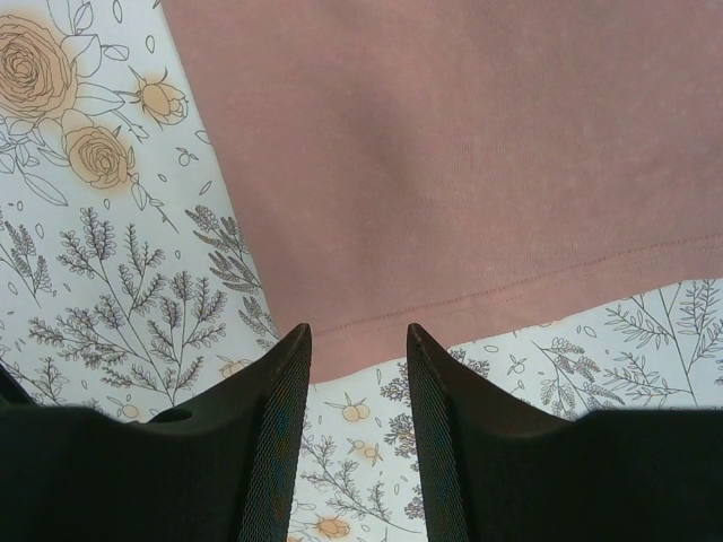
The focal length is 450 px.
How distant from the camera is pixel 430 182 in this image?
7.67 inches

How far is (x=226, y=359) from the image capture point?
23.2cm

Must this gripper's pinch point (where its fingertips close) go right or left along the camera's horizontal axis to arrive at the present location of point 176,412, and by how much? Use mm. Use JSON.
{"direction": "left", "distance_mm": 31}

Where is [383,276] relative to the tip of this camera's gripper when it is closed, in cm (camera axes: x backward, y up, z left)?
(-6.3, 1.9, -1.2)

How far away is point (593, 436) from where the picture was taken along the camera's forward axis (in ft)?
0.113

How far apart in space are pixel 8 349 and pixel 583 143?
0.298 metres

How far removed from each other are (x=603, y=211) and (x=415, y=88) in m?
0.101

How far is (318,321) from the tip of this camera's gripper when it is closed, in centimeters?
7.6

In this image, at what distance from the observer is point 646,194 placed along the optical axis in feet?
0.643

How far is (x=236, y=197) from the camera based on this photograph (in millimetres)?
198

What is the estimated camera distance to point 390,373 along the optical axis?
0.234 meters

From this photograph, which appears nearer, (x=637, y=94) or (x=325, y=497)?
(x=637, y=94)

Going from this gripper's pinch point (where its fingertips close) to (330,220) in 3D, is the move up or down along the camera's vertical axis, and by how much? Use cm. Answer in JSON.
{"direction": "up", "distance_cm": 4.4}

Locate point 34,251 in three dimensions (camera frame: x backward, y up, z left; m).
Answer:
(-0.209, 0.012, 0.156)

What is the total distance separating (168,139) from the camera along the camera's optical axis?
0.188 metres

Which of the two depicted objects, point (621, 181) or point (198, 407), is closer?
point (198, 407)

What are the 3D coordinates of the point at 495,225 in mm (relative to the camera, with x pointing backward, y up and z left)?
(-202, 23, -61)

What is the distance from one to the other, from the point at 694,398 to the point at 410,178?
198 mm

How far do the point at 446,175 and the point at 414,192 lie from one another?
0.016 metres

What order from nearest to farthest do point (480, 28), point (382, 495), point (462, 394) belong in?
point (462, 394)
point (480, 28)
point (382, 495)

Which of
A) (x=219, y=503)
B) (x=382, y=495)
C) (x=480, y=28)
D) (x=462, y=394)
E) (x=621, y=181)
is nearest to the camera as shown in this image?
(x=219, y=503)

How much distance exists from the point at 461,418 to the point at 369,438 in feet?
0.630

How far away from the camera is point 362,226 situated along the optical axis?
20.3 centimetres

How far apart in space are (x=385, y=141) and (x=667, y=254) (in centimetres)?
14.2

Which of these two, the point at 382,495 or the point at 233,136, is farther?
the point at 382,495

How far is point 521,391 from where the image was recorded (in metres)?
0.238

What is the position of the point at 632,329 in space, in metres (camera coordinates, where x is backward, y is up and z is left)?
(-0.223, -0.027, -0.137)
